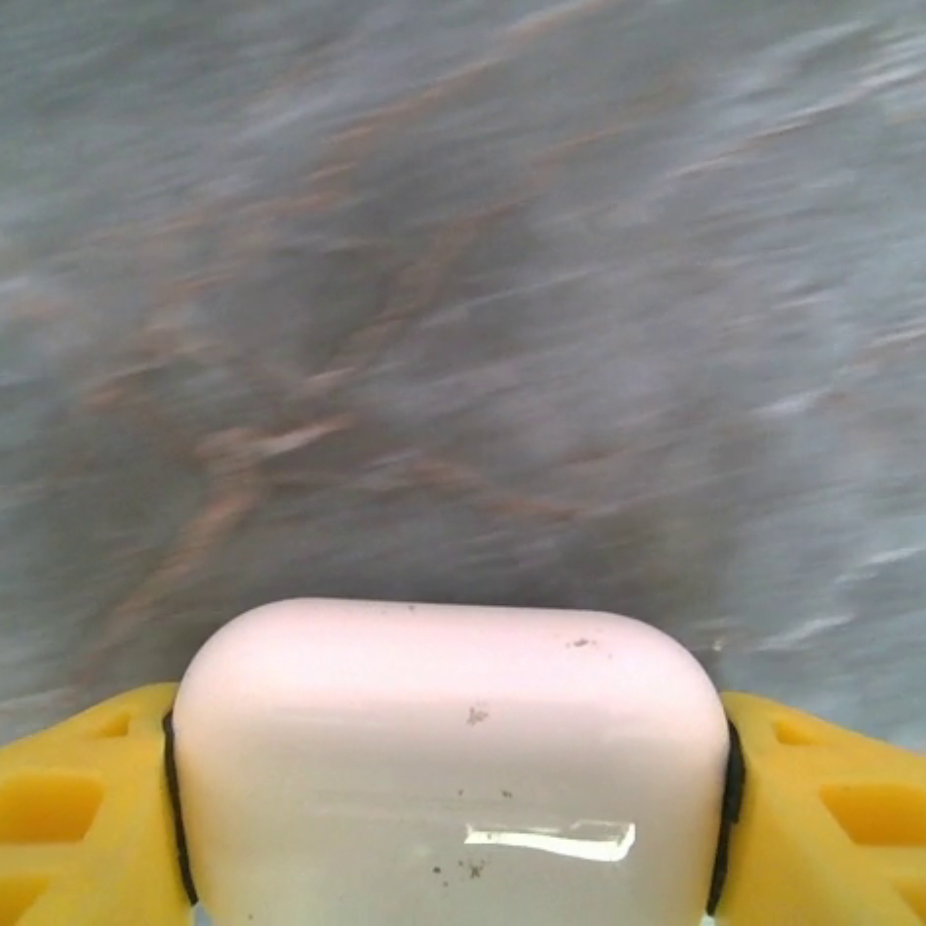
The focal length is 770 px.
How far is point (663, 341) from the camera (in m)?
0.091
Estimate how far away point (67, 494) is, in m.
0.089
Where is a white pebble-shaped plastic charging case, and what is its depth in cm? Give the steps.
Pixel: (392, 763)
Endpoints: (175, 762), (724, 762)
Size in the image = 724 - 175 = 549 px
True size ≈ 5.3 cm
Distance = focal length * true size / size in the image = 770 * 5.3 / 549 = 7.4 cm
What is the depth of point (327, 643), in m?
0.073
